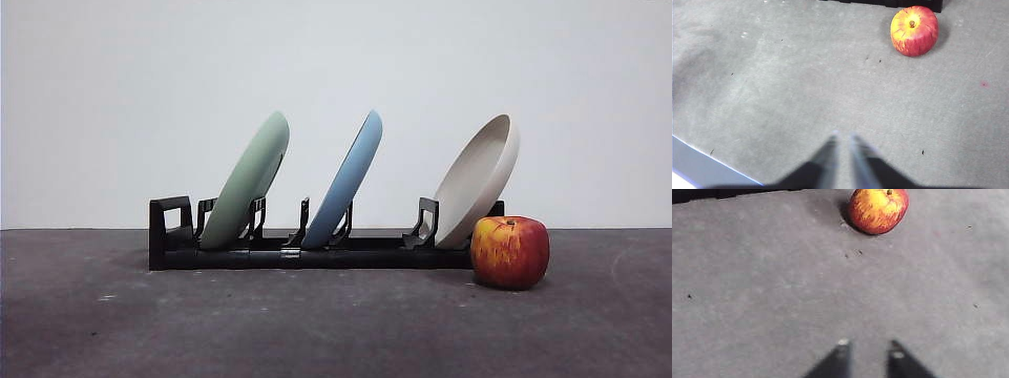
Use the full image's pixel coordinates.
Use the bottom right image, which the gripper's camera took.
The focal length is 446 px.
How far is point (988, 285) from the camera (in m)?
0.63
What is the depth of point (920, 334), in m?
0.50
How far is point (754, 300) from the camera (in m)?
0.42
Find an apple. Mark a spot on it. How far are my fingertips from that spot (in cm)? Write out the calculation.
Where the fingertips would meet: pixel (869, 355), depth ≈ 13.3 cm
Apple: pixel (878, 204), depth ≈ 54.5 cm
Forward = object depth - fingertip depth = 54.5 - 13.3 = 41.2 cm
Right of the fingertips ≈ 1.1 cm
Down from the fingertips ≈ -10.2 cm
Distance = √(forward² + right² + down²) = √(41.2² + 1.1² + (-10.2)²) = 42.5 cm
